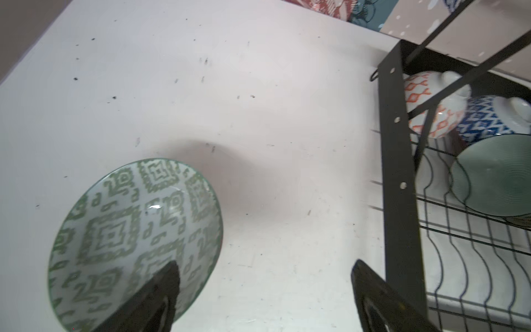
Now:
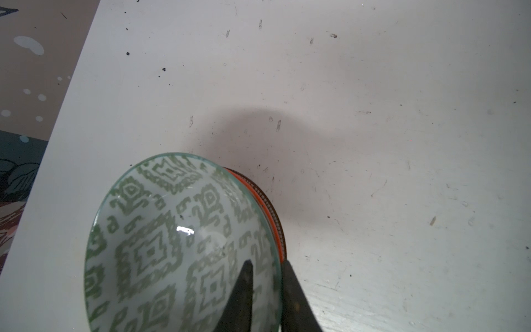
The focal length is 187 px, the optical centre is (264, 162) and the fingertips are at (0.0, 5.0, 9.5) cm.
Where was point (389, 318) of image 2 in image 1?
[285, 281]
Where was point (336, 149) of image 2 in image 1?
[253, 168]
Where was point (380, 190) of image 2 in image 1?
[280, 194]
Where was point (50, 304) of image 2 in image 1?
out of view
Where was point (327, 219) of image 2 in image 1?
[246, 216]
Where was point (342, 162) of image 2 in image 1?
[257, 176]
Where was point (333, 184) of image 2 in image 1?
[251, 191]
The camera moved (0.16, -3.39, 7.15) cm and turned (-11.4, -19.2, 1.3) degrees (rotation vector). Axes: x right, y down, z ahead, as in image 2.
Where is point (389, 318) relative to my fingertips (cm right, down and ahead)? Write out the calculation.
Same point in image 1: (285, 281)
Lens distortion: small
Corrected for the turn = (285, 281) rotated by (11.4, 19.2, -1.3) degrees = (350, 241)
Parallax in y = 241 − 318 = -77 px
Pixels from centre = 241 − 162 = 79 px
Depth = (focal length × move down − pixels from centre × move ahead) / parallax = (187 × (-3.39) − 79 × 7.15) / (-77) = (-633.93 − 564.85) / (-77) = -1198.78 / (-77) = 15.6 cm
Right of the camera ≈ 10.5 cm
Down from the camera ≈ 12.3 cm
Offset = (right, down, depth) − fingertips = (10.5, 12.3, 15.6) − (0.0, 5.0, 9.5) = (10.5, 7.3, 6.1) cm
Between the fingers? no
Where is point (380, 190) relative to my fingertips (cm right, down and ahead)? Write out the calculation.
Same point in image 1: (280, 194)
Lens distortion: small
Corrected for the turn = (280, 194) rotated by (11.4, 19.2, -1.3) degrees = (347, 156)
Parallax in y = 156 − 190 = -34 px
Pixels from centre = 156 − 162 = -6 px
Depth = (focal length × move down − pixels from centre × move ahead) / parallax = (187 × (-3.39) − (-6) × 7.15) / (-34) = (-633.93 − (-42.9)) / (-34) = -591.03 / (-34) = 17.4 cm
Right of the camera ≈ 10.8 cm
Down from the camera ≈ 2.4 cm
Offset = (right, down, depth) − fingertips = (10.8, 2.4, 17.4) − (0.0, 5.0, 9.5) = (10.8, -2.6, 7.9) cm
Between the fingers? no
